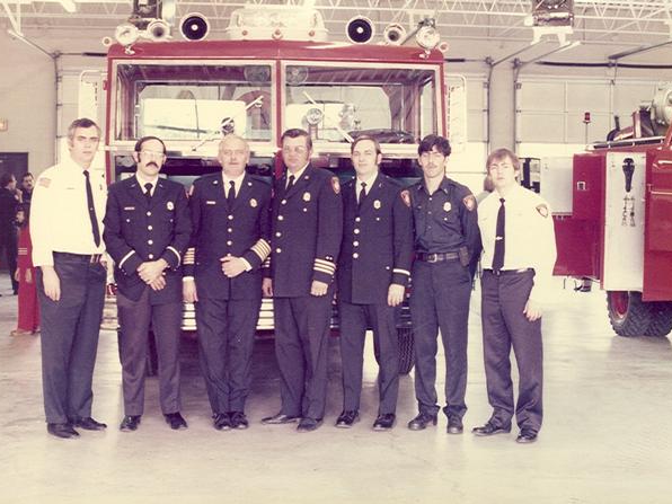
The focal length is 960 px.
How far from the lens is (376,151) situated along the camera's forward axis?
5.84 meters

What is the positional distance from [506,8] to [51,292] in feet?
64.5

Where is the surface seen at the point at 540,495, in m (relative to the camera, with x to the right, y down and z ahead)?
(0.97, 1.16, 4.59)

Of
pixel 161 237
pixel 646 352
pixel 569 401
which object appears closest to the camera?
pixel 161 237

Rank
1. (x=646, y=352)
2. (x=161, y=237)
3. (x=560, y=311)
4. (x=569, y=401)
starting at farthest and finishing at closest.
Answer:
(x=560, y=311) → (x=646, y=352) → (x=569, y=401) → (x=161, y=237)

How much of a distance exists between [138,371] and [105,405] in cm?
101

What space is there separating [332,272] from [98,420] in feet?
6.02

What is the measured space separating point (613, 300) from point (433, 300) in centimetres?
552

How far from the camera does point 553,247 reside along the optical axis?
5589mm

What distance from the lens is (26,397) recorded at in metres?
6.93

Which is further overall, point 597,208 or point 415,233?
point 597,208

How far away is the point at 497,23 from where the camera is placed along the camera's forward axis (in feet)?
77.5

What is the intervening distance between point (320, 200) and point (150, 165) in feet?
3.37

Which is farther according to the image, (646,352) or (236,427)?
(646,352)

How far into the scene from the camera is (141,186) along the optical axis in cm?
572

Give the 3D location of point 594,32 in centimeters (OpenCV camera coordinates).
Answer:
(636, -541, 2372)

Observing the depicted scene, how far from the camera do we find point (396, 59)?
6899 mm

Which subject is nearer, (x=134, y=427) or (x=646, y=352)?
(x=134, y=427)

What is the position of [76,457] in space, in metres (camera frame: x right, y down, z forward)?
(-1.41, 1.11, 5.22)

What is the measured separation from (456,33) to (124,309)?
19.3 m

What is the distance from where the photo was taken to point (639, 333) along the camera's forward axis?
10.3 m

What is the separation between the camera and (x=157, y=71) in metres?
6.96

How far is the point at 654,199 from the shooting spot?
8.85 meters
